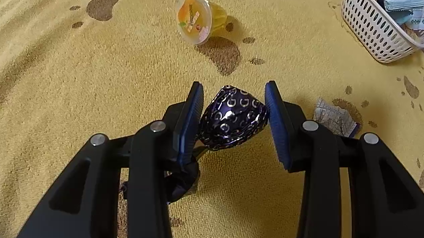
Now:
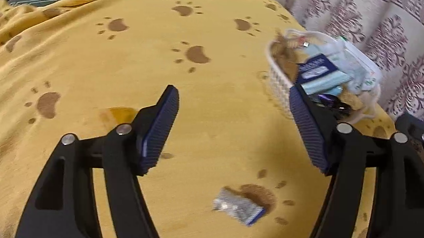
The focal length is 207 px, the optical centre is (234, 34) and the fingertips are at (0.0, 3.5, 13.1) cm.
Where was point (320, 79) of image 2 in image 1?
out of view
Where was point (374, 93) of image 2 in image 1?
out of view
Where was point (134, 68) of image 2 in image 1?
out of view
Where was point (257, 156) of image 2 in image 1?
[342, 72]
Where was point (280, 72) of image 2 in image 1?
out of view
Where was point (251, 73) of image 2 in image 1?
[323, 1]
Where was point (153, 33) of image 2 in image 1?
out of view
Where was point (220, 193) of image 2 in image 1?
[320, 103]
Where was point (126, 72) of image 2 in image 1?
out of view
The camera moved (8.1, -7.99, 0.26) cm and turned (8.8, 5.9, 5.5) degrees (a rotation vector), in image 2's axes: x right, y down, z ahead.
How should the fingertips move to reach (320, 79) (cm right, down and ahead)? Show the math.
Match in image 1: out of view, so can't triangulate
Depth ~ 21.0 cm
Right of the camera ~ 9.5 cm
Down from the camera ~ 5.0 cm
Offset = (right, down, depth) - fingertips = (9.5, 5.0, 21.0) - (0.0, 3.5, 13.1) = (9.5, 1.5, 7.9) cm
Between the fingers? no
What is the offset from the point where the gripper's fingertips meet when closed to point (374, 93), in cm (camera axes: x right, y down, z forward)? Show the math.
Match in image 1: out of view, so can't triangulate
Depth ~ 24.7 cm
Right of the camera ~ 20.9 cm
Down from the camera ~ 8.9 cm
Offset = (right, down, depth) - fingertips = (20.9, 8.9, 24.7) - (0.0, 3.5, 13.1) = (20.9, 5.4, 11.6) cm
Between the fingers? no
